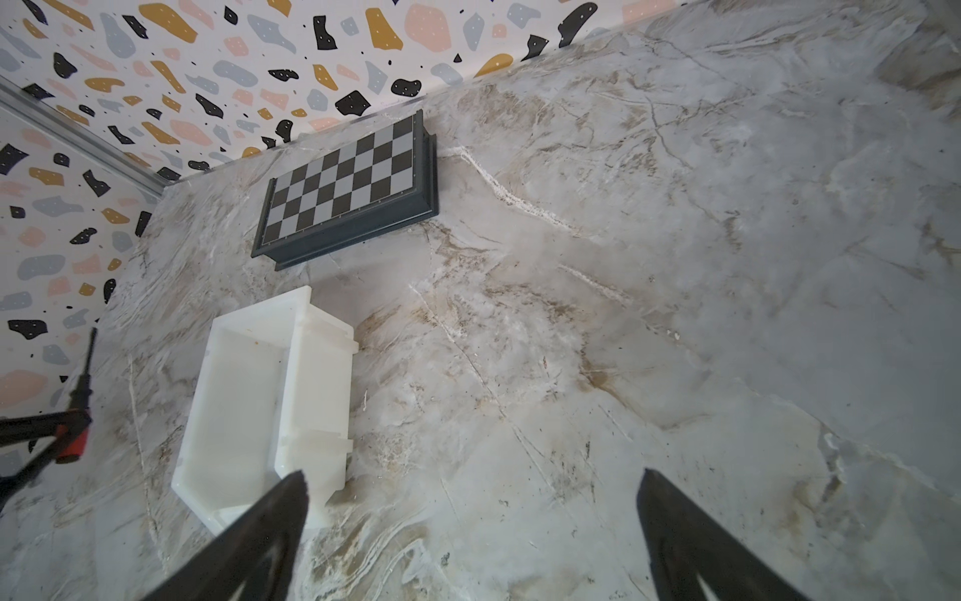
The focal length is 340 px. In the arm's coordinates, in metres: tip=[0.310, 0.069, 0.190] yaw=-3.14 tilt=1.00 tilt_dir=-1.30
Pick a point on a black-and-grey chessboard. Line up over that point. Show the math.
Black-and-grey chessboard: pixel (365, 191)
Spot straight below the gripper: (562, 488)
Offset right in the picture ≈ -0.182 m
Offset up in the picture ≈ 0.285 m
Picture right, in the arm's axes = (cos(yaw), sin(yaw)) = (cos(-3.14), sin(-3.14)) = (-1.000, -0.002)
Picture up, in the arm's axes = (-sin(yaw), cos(yaw)) = (0.002, -1.000)
Move = offset right × picture right + offset up × picture up = -0.182 × (-1.000, -0.002) + 0.285 × (0.002, -1.000) = (0.183, -0.285) m
Target = tip + move = (0.310, 0.069) + (0.183, -0.285) = (0.493, -0.216) m
Distance to move = √(0.183² + (-0.285)²) = 0.339 m
Lined up before the move (within 0.02 m)? 0.339 ≥ 0.02, so no
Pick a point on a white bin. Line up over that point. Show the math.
White bin: pixel (272, 397)
Spot straight below the gripper: (562, 488)
Offset right in the picture ≈ -0.296 m
Offset up in the picture ≈ 0.082 m
Picture right, in the arm's axes = (cos(yaw), sin(yaw)) = (cos(-3.14), sin(-3.14)) = (-1.000, -0.002)
Picture up, in the arm's axes = (-sin(yaw), cos(yaw)) = (0.002, -1.000)
Move = offset right × picture right + offset up × picture up = -0.296 × (-1.000, -0.002) + 0.082 × (0.002, -1.000) = (0.296, -0.081) m
Target = tip + move = (0.310, 0.069) + (0.296, -0.081) = (0.606, -0.012) m
Distance to move = √(0.296² + (-0.081)²) = 0.307 m
Lined up before the move (within 0.02 m)? 0.307 ≥ 0.02, so no
